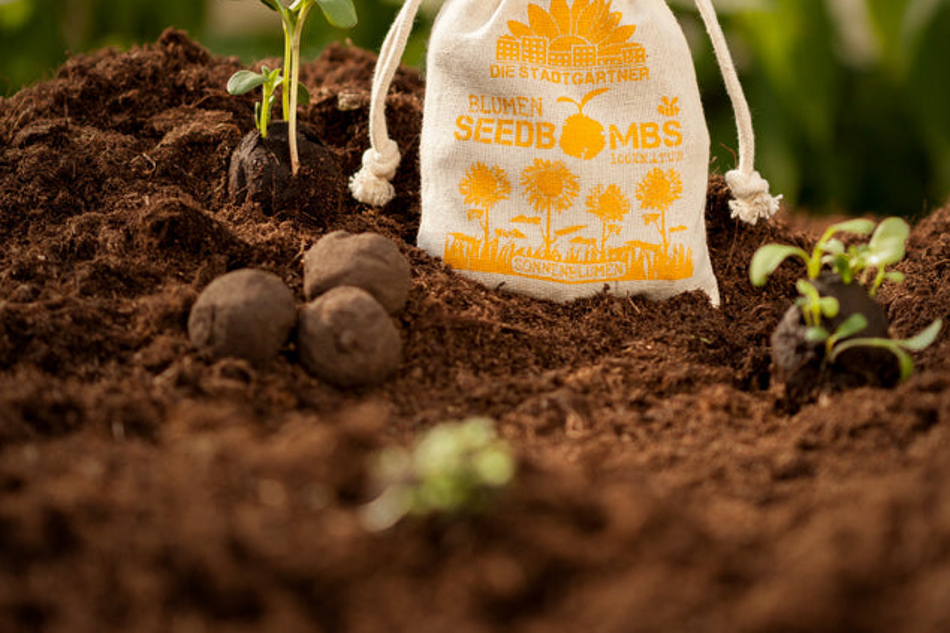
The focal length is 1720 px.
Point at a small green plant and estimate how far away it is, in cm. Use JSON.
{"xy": [849, 273], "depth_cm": 45.2}
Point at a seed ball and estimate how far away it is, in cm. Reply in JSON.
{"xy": [358, 267], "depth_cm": 45.3}
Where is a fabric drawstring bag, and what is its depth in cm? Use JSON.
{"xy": [563, 115], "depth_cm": 50.6}
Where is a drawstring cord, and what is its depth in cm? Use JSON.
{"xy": [745, 171], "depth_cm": 52.9}
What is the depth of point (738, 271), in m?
0.529
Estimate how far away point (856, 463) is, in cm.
41.2
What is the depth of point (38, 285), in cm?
46.5
